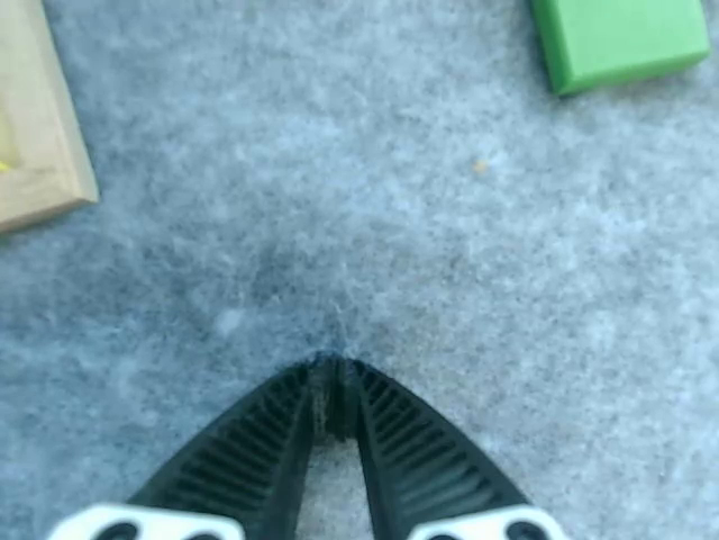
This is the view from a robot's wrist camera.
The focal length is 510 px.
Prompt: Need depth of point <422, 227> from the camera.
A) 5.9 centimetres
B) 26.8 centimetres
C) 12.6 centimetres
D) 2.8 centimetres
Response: C)

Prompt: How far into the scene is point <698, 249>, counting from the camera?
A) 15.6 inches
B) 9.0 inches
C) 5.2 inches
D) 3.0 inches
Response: C)

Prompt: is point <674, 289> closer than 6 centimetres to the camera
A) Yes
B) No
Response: B)

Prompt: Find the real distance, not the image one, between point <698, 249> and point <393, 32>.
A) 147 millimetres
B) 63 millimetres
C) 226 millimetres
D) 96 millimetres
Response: D)

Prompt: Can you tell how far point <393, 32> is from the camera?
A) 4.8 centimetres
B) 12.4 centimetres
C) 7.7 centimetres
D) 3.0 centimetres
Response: B)

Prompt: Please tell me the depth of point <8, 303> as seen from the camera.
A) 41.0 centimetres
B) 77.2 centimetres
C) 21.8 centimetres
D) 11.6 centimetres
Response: D)

